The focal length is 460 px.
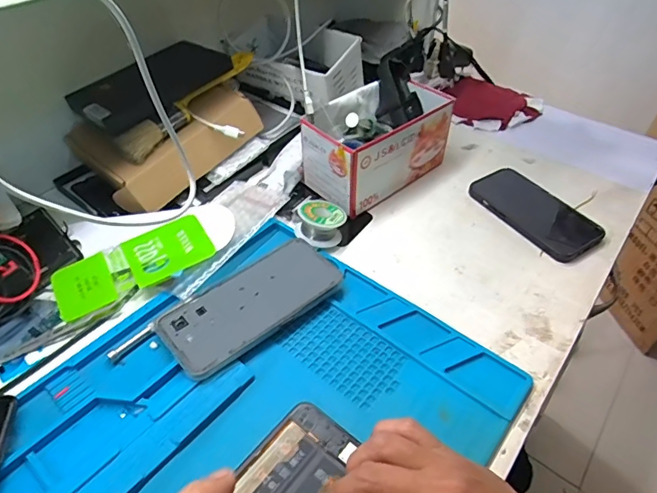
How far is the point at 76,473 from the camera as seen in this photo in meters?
0.342

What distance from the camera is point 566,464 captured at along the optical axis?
106.2 cm

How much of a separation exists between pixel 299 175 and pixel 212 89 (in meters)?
0.159

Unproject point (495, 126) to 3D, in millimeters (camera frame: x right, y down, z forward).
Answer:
(252, -181, 698)

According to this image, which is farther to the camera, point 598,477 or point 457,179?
point 598,477

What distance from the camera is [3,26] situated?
49.1cm

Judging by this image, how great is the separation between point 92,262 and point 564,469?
1.089 meters

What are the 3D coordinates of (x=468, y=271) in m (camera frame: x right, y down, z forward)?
(0.150, 0.026, 0.496)

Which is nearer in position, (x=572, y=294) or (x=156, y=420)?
(x=156, y=420)

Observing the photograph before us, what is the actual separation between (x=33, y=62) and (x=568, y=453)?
4.118 feet

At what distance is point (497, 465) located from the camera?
0.359m

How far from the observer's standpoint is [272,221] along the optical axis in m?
0.540

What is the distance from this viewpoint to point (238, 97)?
589mm

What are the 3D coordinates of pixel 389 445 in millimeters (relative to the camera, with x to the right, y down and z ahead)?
(40, 130, 303)

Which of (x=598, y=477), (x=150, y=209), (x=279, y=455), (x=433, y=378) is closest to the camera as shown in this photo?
(x=279, y=455)

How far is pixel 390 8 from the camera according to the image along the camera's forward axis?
931 mm

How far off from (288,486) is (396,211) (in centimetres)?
34.3

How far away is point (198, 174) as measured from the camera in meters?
0.574

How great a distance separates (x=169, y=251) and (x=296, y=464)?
253 mm

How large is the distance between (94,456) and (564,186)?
1.882ft

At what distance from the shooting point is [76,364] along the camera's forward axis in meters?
0.402

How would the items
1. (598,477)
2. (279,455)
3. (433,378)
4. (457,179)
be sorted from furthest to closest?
1. (598,477)
2. (457,179)
3. (433,378)
4. (279,455)

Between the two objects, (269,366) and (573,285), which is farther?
(573,285)
